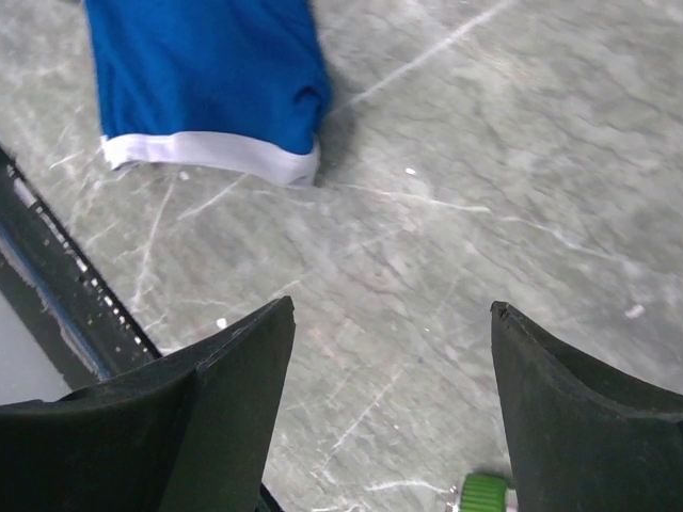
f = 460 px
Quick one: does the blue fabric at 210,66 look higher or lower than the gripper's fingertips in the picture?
The blue fabric at 210,66 is higher in the picture.
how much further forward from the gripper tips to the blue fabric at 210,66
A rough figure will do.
Close to 18 cm.
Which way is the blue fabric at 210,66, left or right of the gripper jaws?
From what I can see, left.
